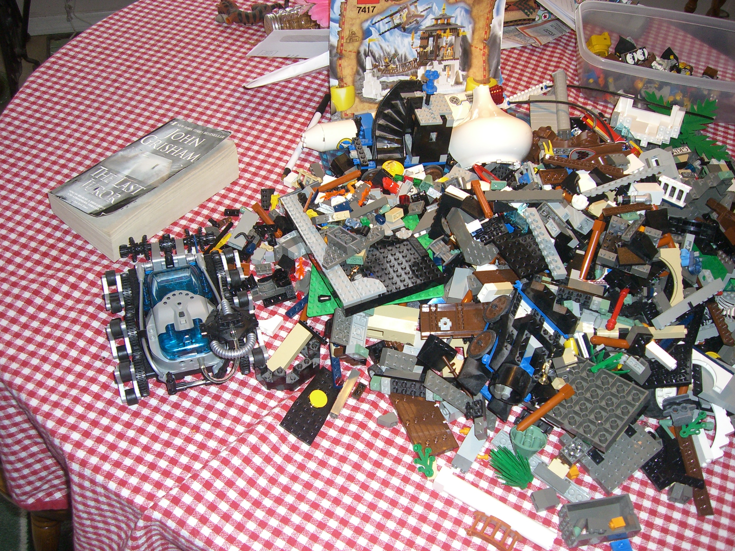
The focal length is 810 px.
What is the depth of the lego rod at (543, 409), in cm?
68.8
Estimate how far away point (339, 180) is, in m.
0.87
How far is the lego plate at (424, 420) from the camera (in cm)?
70.5
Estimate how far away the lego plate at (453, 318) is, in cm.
71.8
